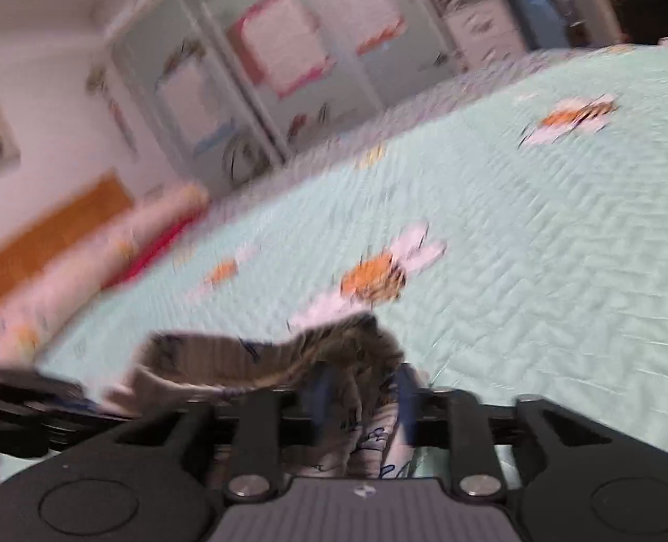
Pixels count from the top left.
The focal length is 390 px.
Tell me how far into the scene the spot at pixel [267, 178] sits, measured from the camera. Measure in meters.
1.632 meters
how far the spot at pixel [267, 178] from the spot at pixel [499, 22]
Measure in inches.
66.5 inches
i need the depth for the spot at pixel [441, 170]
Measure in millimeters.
480 millimeters
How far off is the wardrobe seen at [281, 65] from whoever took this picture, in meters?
2.339 meters
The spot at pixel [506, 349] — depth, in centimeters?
17.5 centimeters
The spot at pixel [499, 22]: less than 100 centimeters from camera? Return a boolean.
False
